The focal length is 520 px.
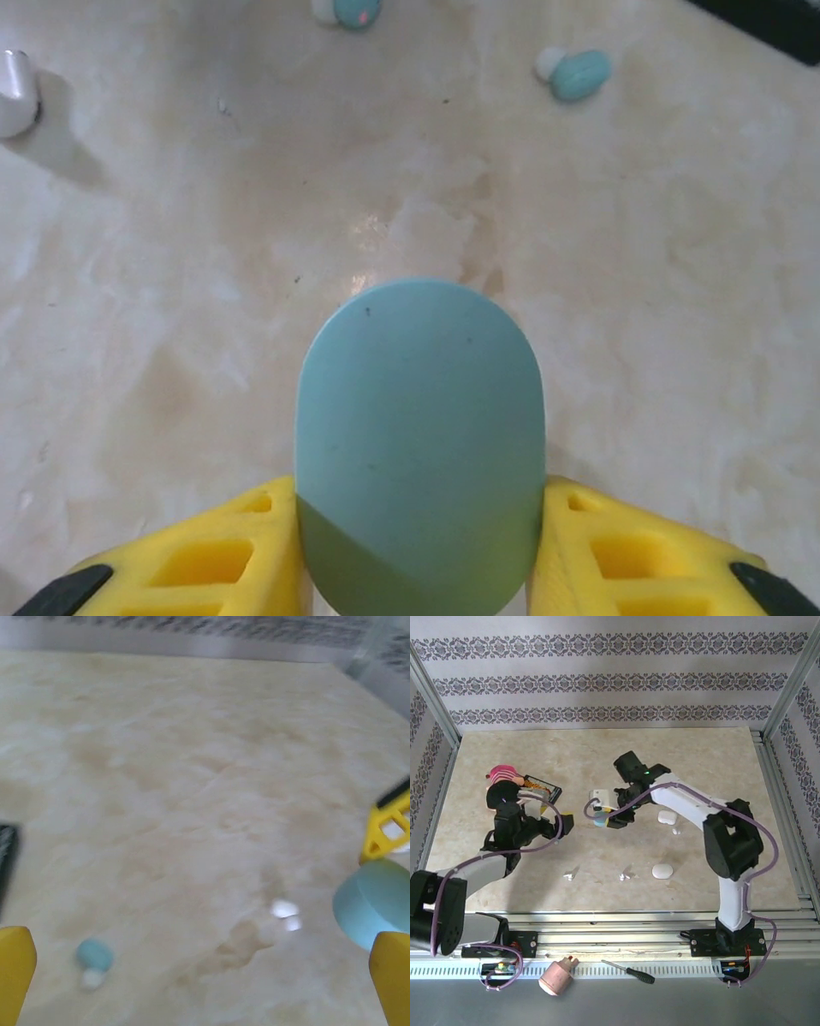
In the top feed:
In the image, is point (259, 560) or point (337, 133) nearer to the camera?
point (259, 560)

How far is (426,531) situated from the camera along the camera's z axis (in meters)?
0.079

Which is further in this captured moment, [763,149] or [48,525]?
[763,149]

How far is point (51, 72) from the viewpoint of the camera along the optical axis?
19.2cm

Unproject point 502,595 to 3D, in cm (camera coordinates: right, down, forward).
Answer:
(1.5, 4.6, 8.2)

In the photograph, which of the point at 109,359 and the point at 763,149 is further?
the point at 763,149

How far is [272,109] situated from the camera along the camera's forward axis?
19.6 cm

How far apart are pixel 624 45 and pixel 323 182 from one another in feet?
0.433

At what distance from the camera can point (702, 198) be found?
202mm

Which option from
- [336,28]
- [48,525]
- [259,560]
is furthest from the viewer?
[336,28]

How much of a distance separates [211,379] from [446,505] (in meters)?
0.127

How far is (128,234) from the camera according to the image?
0.186 m

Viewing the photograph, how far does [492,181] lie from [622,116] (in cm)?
5.9

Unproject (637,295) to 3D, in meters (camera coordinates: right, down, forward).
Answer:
(0.085, -0.004, 0.195)

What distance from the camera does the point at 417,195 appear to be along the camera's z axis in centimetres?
19.5

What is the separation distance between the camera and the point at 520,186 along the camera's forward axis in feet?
0.649

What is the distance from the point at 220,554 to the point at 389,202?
0.474 feet

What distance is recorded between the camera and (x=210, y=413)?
180mm

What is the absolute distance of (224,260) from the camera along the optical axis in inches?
7.38

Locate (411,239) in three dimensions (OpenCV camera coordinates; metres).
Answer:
(0.000, -0.025, 0.193)

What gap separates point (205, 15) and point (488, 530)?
20.8 cm

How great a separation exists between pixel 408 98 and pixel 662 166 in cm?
10.2

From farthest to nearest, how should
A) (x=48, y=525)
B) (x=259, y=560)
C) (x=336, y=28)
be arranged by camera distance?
(x=336, y=28) > (x=48, y=525) > (x=259, y=560)
